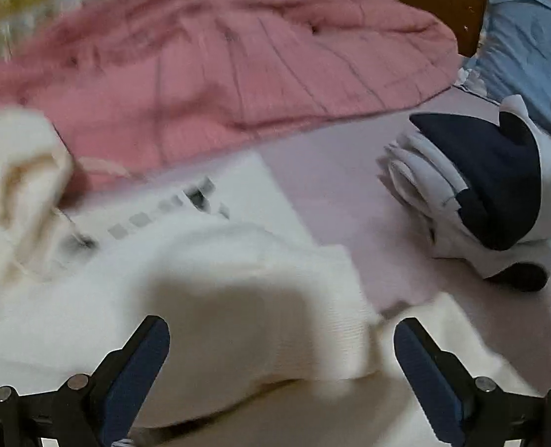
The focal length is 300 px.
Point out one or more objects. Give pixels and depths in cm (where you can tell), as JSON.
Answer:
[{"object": "cream hoodie", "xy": [231, 281]}, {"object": "rumpled pink checked quilt", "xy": [207, 70], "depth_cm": 33.0}]

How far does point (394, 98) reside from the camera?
0.447 m

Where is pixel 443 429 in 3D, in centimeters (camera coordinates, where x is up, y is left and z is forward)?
(-5.7, -4.7, 6.0)

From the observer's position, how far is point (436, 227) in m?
0.240

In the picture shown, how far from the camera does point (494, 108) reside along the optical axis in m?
0.509

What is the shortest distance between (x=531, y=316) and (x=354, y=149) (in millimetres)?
276

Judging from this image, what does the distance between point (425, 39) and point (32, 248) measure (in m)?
0.771

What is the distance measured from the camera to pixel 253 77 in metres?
0.359

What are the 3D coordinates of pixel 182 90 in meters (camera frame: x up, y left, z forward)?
(0.156, 0.109, 0.318)

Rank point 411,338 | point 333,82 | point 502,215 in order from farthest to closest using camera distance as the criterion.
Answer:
1. point 333,82
2. point 502,215
3. point 411,338

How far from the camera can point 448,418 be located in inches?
2.32

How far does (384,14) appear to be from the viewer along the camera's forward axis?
52.2cm

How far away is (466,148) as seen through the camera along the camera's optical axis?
231mm

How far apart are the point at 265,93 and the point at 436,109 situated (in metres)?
0.327

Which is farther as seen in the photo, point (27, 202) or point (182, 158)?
point (182, 158)

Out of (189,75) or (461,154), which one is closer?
(461,154)

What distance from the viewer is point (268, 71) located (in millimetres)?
367

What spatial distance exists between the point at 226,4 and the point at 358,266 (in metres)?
0.403
